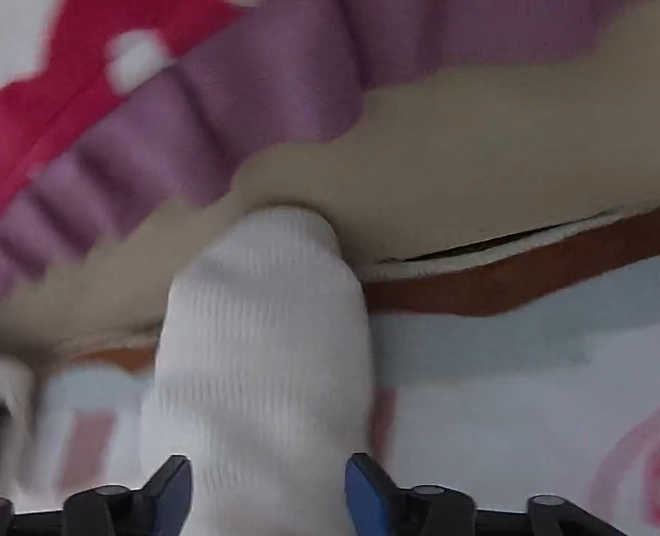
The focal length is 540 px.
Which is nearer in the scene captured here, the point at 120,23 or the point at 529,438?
the point at 120,23

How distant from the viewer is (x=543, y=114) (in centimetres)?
12.9

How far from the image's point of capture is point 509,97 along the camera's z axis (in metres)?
0.127

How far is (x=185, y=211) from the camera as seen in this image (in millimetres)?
191

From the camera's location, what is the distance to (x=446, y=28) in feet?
0.365

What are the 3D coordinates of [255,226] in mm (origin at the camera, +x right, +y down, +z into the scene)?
(-25, -14, 189)

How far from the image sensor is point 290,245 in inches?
7.35

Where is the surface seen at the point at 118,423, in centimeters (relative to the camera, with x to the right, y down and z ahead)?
(-12.5, 9.1, 29.9)

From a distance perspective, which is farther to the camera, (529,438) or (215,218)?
(215,218)

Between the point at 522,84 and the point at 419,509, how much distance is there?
0.098 metres

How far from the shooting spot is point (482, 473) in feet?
0.509

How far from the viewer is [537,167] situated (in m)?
0.145

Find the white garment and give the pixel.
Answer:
[266, 364]

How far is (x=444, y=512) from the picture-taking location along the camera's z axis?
3.21 inches

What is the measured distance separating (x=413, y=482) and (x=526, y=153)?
10.7 cm

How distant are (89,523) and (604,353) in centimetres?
14.5

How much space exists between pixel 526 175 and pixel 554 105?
0.027 meters

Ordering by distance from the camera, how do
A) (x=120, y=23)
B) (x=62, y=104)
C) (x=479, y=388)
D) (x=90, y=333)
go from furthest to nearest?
(x=90, y=333), (x=479, y=388), (x=62, y=104), (x=120, y=23)
